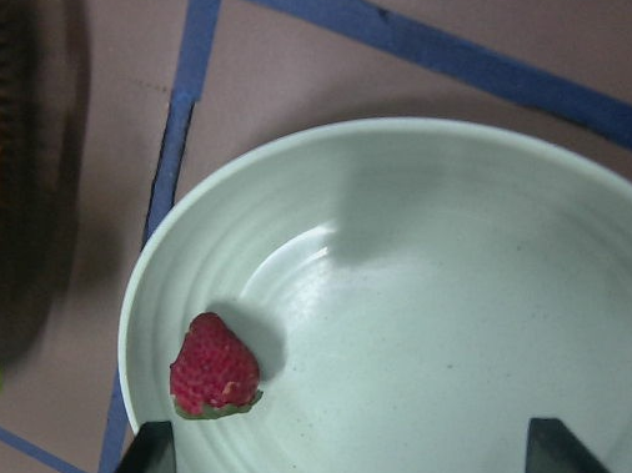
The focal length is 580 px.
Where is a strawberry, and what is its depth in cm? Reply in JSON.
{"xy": [215, 368], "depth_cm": 18.9}
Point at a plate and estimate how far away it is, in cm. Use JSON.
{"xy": [435, 283], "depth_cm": 17.4}
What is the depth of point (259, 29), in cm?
16.4
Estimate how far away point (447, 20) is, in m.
0.15
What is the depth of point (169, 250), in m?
0.18
